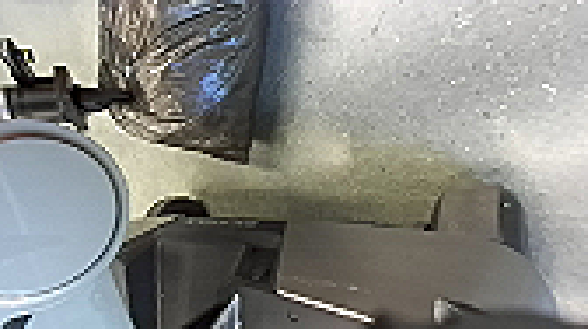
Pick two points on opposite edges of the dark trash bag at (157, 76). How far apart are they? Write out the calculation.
Physical size ≈ 23.2 cm
Edges: (103, 74), (257, 81)
Size in the image = √((257 − 103)² + (81 − 74)²) = 154 px
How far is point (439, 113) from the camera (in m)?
0.389
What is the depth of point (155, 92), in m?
0.444
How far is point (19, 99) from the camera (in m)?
0.429
